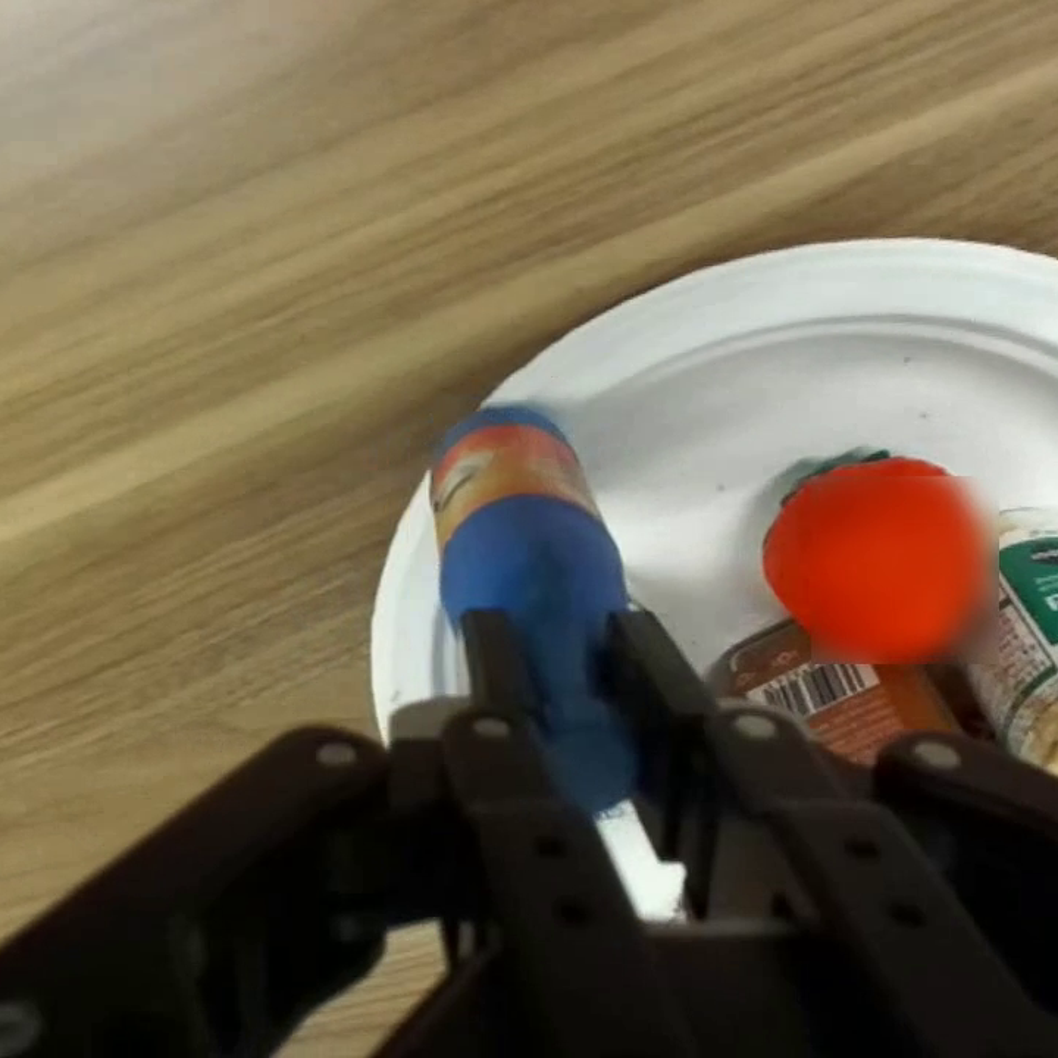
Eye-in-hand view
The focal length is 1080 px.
True or false: from the camera, it is false that the orange plushie is right of the blue bottle at (x=529, y=548)?
Options: false | true
false
The orange plushie would end up on which side, right or left, if the picture were turned through 180°?
Options: left | right
left
